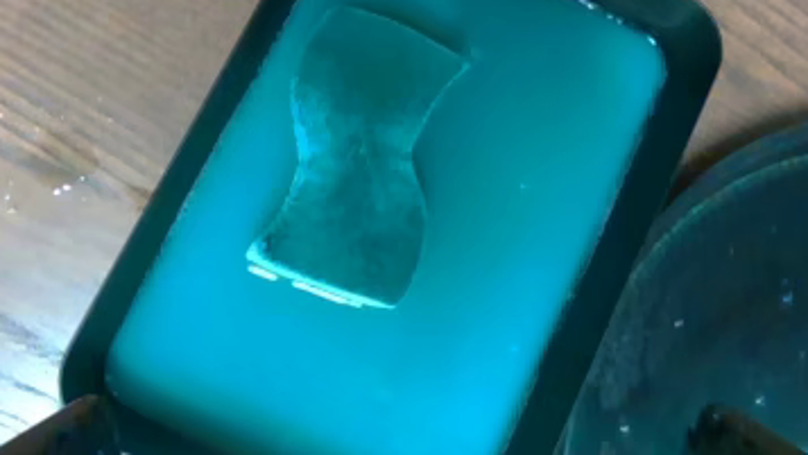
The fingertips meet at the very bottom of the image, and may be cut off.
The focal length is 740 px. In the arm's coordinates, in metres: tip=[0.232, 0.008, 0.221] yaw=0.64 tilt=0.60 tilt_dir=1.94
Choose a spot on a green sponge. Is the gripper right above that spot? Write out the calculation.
Green sponge: at (340, 245)
Spot straight below the gripper: (306, 319)
Gap right in the image ≈ 0.012 m
Gap up in the image ≈ 0.031 m
Image right, in the arm's axes = (cos(yaw), sin(yaw)) = (cos(0.64), sin(0.64)) = (0.802, 0.597)
Image up, in the arm's axes = (-sin(yaw), cos(yaw)) = (-0.597, 0.802)
Move = gap right × image right + gap up × image up = 0.012 × (0.802, 0.597) + 0.031 × (-0.597, 0.802) = (-0.009, 0.032) m
Goal = tip + move = (0.232, 0.008) + (-0.009, 0.032) = (0.223, 0.040) m
Distance to move = √((-0.009)² + 0.032²) = 0.033 m
Lined up (within 0.02 m)? 0.033 ≥ 0.02, so no
